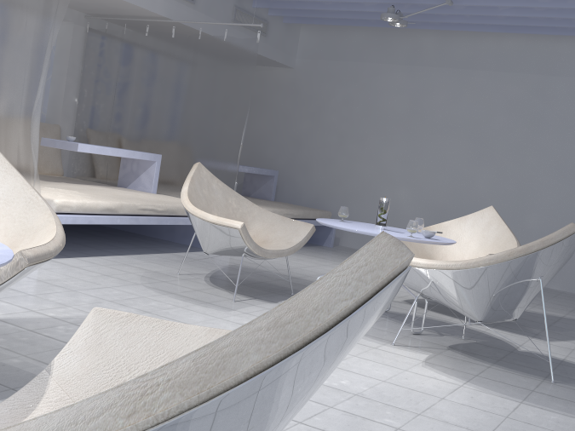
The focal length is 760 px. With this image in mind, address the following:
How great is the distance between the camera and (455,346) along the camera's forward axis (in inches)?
162

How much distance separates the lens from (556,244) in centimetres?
354

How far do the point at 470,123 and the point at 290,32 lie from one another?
238 centimetres

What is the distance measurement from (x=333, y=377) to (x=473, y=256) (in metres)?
2.56

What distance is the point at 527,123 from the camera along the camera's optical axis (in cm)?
785

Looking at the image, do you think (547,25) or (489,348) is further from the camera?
(547,25)

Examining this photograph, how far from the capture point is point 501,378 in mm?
3533

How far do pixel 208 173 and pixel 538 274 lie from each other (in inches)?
88.1

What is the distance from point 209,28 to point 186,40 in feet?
2.66

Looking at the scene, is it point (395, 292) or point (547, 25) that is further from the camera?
point (547, 25)

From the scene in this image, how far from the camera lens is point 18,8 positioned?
15.4ft

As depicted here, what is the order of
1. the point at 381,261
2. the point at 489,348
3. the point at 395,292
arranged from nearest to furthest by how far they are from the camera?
the point at 381,261 < the point at 395,292 < the point at 489,348

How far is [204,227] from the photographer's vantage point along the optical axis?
14.5 ft

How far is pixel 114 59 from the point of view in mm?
7148

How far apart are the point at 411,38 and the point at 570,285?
3.13m

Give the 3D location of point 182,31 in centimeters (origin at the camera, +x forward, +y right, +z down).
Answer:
(751, -105, -185)

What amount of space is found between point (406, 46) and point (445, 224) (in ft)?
11.5

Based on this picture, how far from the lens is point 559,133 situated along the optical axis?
304 inches

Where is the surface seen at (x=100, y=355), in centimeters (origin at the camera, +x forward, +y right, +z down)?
(147, -37, 27)

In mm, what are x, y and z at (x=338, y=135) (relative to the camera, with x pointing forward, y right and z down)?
(8845, 596, -933)

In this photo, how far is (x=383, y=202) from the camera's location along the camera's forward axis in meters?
4.48

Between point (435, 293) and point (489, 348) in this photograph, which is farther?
point (489, 348)

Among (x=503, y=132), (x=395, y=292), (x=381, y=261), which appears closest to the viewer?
(x=381, y=261)
